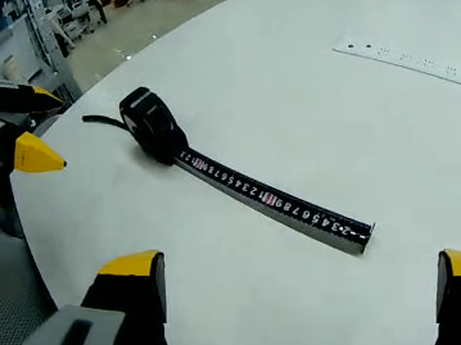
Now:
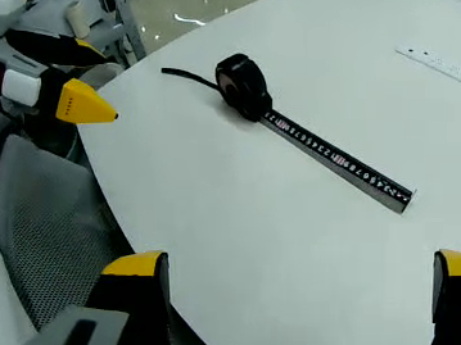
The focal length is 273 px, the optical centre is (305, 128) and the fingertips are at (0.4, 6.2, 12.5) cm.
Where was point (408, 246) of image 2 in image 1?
[374, 291]
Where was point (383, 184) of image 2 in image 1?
[330, 221]
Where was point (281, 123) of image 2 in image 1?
[198, 163]
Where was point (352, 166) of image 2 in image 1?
[286, 204]
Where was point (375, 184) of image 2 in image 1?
[319, 223]
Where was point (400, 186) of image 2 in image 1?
[352, 221]
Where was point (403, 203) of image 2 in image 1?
[361, 243]
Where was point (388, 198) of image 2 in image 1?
[339, 239]
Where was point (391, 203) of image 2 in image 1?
[344, 244]
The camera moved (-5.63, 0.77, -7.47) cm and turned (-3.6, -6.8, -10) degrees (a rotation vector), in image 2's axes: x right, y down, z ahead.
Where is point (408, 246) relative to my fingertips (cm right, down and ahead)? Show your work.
Same point in image 1: (374, 291)
Lens distortion: too large to triangulate
Estimated depth ≈ 26.5 cm
Right of the camera ≈ 11.4 cm
Down from the camera ≈ 13.1 cm
From the fingertips = (right, down, depth) - fingertips = (11.4, 13.1, 26.5) - (0.4, 6.2, 12.5) = (11.0, 6.9, 14.0) cm
Between the fingers? no
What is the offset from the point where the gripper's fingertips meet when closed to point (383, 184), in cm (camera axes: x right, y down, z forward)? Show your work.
Same point in image 1: (330, 221)
Lens distortion: too large to triangulate
Estimated depth ≈ 30.7 cm
Right of the camera ≈ 9.2 cm
Down from the camera ≈ 6.5 cm
From the fingertips = (right, down, depth) - fingertips = (9.2, 6.5, 30.7) - (0.4, 6.2, 12.5) = (8.8, 0.3, 18.2) cm
Between the fingers? no
